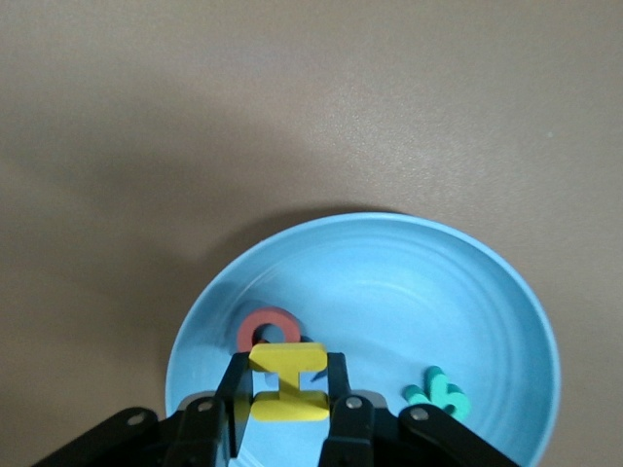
- What's the camera's distance to the point at column 432, row 22? Measure in mm. No need to be exact.
= 175
- Calculate the distance from the point at column 510, row 434 to the point at column 53, row 397. Measure in mm. No need to be exact.
= 255
- What is the distance between the camera and the point at column 47, row 437? Measure in mm. No need to be exact.
= 212
- Let me know the depth of the point at column 587, row 443. Measure in mm. No need to be exact.
= 222
- Report the point-to-point distance between the point at column 47, row 437 and the point at column 462, row 362. Measure in mm. No need to be exact.
= 238
- How far is the point at column 53, row 397 from me, looking through this camera? Measure in mm. No need to be exact.
= 207
